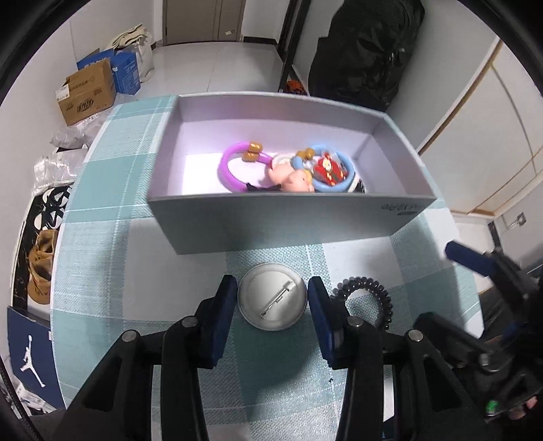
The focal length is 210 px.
Query: what is distance of the surface at (141, 116) to the camera
Result: 18.0 cm.
Query: what is distance of the open grey box near (288, 221) to the camera
Result: 10.6 cm.
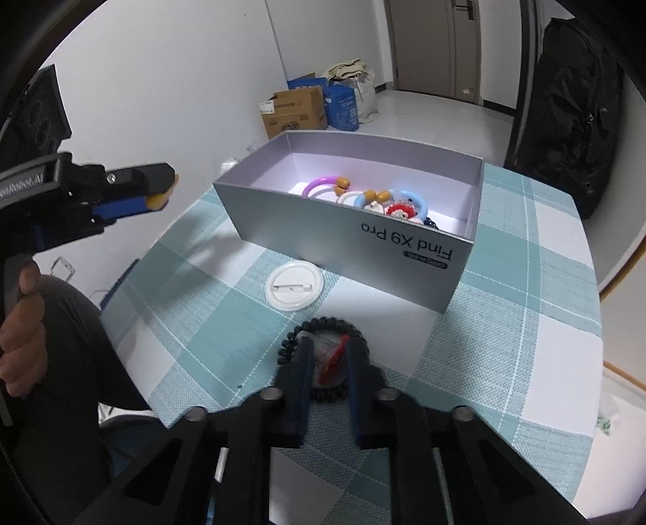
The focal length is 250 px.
Query: what is distance of the checked counter near (505, 355) to the camera
Result: 11.4 cm.
Query: what is distance of the surface at (377, 452) to the camera
Result: 10.0 cm.
